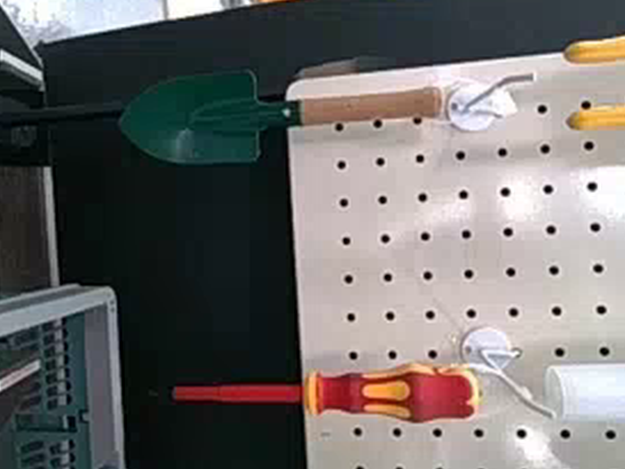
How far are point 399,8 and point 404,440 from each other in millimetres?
353

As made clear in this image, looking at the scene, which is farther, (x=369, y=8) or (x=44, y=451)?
(x=369, y=8)

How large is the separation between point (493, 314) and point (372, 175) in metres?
0.132

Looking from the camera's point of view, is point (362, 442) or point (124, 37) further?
point (124, 37)

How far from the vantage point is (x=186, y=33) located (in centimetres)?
47.0

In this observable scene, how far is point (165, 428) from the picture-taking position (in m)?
0.482

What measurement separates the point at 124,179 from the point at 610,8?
1.485 feet

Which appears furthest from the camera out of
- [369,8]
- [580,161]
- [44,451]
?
[369,8]

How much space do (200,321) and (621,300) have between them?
340 millimetres

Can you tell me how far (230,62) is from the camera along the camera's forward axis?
0.464 meters

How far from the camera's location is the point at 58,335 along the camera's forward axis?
32.4 centimetres

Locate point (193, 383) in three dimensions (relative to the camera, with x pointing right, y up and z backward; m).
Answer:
(-0.116, -0.145, -0.476)

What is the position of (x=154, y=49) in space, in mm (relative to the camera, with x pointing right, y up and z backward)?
(-158, 186, -477)

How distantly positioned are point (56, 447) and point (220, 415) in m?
0.169

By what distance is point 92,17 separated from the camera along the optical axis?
31.65 inches

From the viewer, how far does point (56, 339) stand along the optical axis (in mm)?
324

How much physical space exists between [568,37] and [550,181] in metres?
0.139

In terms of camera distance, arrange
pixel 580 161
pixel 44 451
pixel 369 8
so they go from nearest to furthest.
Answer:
pixel 44 451, pixel 580 161, pixel 369 8

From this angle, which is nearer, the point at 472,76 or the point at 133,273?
the point at 472,76

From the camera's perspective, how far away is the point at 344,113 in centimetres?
33.1

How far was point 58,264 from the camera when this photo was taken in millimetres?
508

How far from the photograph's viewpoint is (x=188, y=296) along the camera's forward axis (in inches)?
18.77

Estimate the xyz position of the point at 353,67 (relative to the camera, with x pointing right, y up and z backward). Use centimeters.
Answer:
(3.5, 14.6, -43.4)
